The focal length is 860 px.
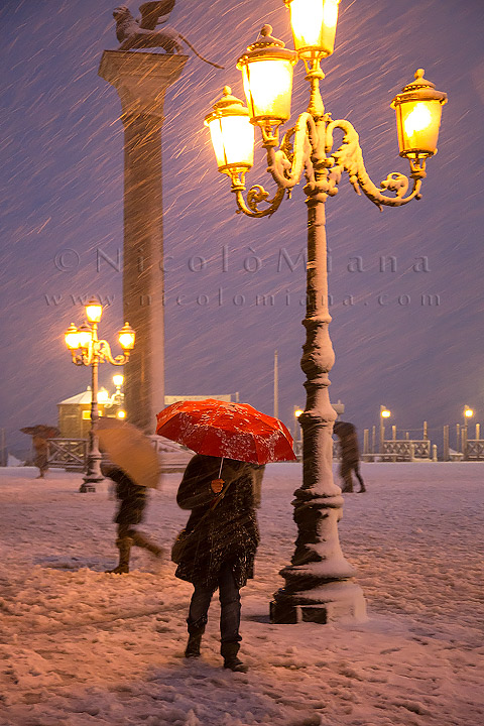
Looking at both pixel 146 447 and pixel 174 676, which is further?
pixel 146 447

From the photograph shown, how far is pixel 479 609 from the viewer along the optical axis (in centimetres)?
713

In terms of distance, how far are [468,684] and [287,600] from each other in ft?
6.18

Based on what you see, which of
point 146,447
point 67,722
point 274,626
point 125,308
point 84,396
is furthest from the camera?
point 84,396

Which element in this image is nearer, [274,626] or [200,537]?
[200,537]

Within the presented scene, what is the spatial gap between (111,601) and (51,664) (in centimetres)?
205

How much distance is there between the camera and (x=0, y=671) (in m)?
5.23

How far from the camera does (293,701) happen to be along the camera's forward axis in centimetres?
466

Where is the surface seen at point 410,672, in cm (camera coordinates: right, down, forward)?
(102, 187, 521)

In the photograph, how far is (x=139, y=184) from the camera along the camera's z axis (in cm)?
2597

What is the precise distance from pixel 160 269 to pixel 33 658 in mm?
21383

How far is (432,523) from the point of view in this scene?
1312cm

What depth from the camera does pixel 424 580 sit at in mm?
8453

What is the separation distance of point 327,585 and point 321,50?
4135 mm

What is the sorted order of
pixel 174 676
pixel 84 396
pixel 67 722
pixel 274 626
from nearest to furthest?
pixel 67 722, pixel 174 676, pixel 274 626, pixel 84 396

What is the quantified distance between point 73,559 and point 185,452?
55.3 ft

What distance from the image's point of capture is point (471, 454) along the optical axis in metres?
44.5

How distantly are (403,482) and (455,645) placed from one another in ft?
57.1

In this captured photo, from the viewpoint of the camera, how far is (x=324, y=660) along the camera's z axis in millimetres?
5426

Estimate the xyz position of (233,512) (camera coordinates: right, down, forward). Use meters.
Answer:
(-0.05, 0.93, 5.34)

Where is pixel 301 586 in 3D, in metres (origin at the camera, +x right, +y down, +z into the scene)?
(0.46, 1.72, 6.62)

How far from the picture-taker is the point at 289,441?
17.7 ft

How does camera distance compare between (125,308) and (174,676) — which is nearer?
(174,676)
